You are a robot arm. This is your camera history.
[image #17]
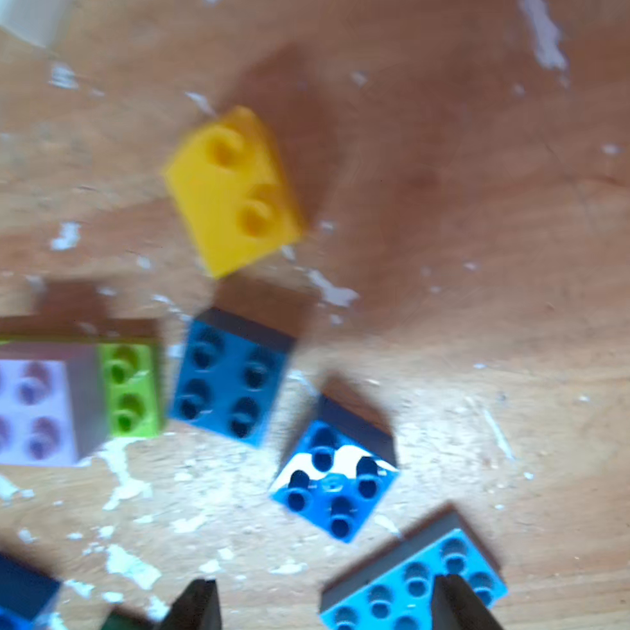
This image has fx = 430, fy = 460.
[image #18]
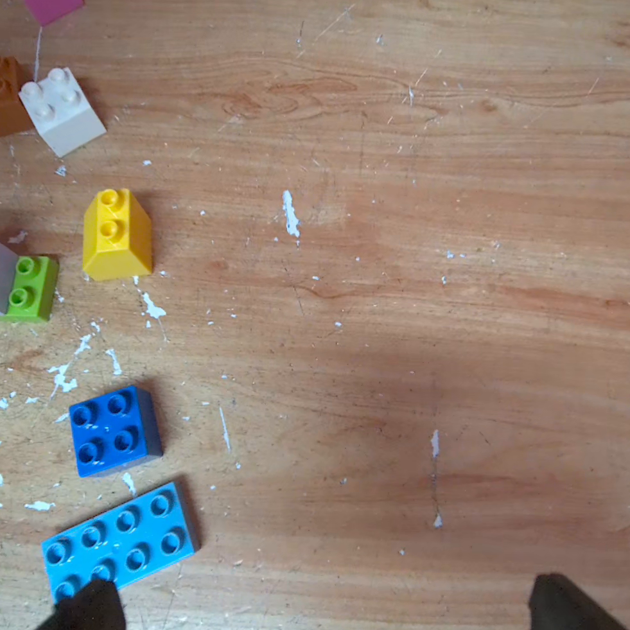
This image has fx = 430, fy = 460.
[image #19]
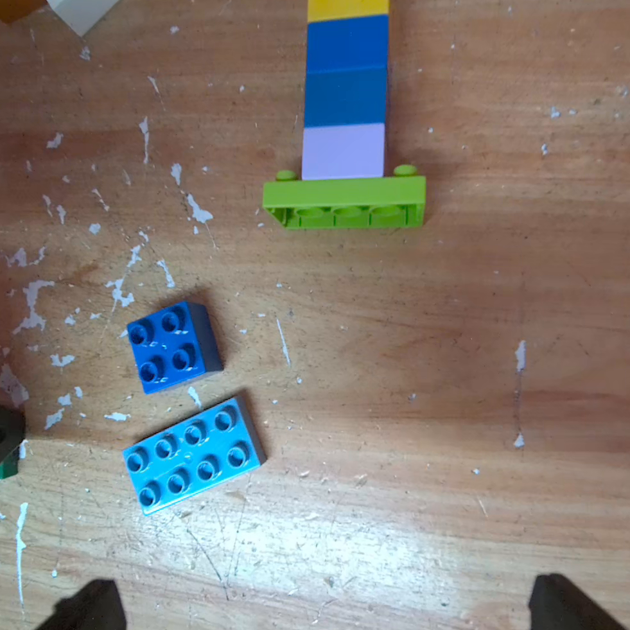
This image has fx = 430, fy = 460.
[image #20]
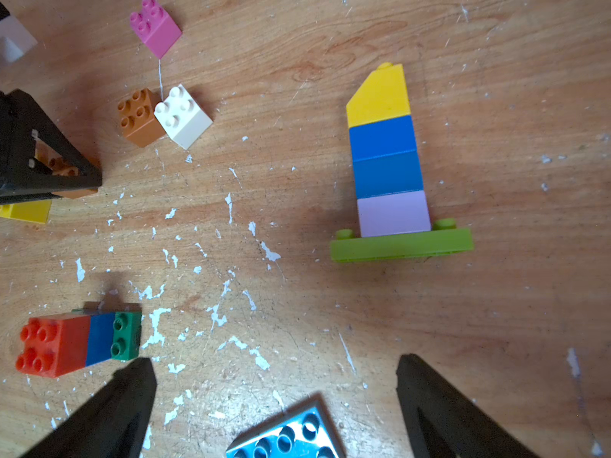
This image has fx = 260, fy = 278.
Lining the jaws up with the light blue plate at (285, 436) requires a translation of 0.5 centimeters to the right and 7.6 centimeters down.
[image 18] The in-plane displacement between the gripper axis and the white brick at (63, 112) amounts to 14.9 centimeters to the left and 9.2 centimeters up.
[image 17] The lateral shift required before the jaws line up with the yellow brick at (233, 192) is 2.4 centimeters to the left.
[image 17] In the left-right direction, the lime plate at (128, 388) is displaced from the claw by 6.8 centimeters to the left.
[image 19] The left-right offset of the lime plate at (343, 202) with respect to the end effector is 0.6 centimeters to the right.
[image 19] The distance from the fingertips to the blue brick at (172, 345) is 13.2 centimeters.
